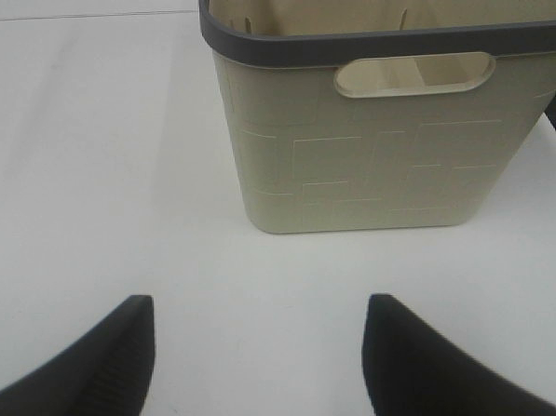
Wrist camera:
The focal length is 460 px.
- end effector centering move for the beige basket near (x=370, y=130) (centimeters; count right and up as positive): [7.8, 0.9]
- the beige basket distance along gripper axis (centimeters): 20.4
